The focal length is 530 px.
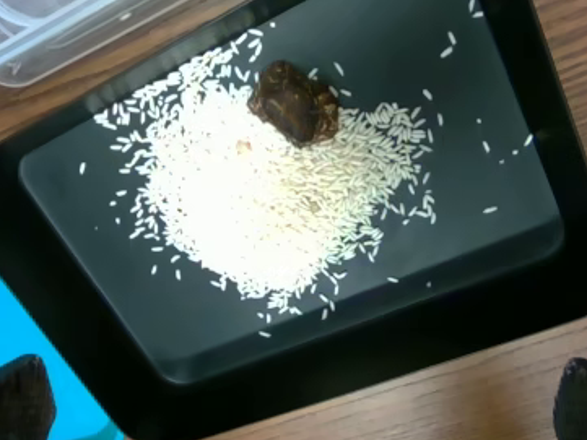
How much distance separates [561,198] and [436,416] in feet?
0.504

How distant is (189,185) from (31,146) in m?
0.085

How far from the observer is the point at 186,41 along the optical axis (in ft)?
0.787

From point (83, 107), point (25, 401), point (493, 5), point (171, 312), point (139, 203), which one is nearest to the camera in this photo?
point (25, 401)

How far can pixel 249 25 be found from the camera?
23.8 centimetres

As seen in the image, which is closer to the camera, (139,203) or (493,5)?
(493,5)

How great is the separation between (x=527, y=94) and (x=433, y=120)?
1.68 inches

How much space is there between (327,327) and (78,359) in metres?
0.137

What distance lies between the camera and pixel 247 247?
28.7cm

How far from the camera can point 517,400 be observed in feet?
1.021

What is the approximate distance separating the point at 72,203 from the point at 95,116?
0.054 meters

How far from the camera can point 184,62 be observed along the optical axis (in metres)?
0.249

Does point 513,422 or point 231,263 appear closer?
point 231,263

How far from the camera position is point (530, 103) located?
0.234m

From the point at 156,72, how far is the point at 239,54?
0.138ft

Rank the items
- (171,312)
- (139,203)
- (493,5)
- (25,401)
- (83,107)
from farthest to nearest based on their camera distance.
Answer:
1. (171,312)
2. (139,203)
3. (83,107)
4. (493,5)
5. (25,401)

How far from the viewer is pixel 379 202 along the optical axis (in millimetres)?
266

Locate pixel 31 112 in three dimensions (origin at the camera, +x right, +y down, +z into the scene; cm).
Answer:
(-13.5, -5.6, 27.1)

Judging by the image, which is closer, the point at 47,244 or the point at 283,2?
the point at 283,2

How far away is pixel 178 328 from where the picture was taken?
31.8 centimetres

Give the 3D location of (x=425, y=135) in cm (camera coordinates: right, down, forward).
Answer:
(6.3, -4.1, 25.0)

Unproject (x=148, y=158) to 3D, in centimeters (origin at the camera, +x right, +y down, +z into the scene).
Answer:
(-7.5, -3.2, 27.2)

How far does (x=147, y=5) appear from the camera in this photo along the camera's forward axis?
0.783ft
